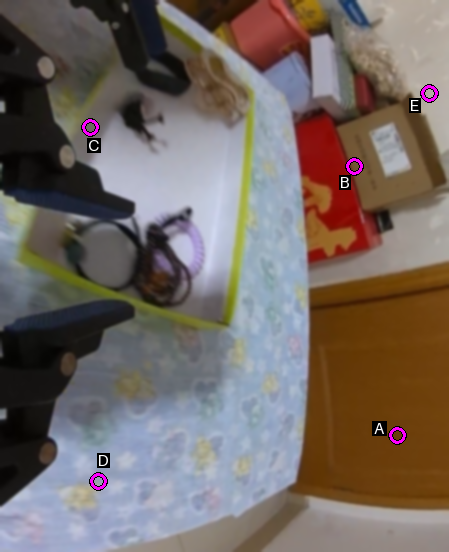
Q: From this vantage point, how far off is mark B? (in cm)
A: approx. 71.2 centimeters
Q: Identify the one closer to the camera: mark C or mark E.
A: mark C
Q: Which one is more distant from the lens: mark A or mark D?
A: mark A
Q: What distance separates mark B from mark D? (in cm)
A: approx. 82.2 centimeters
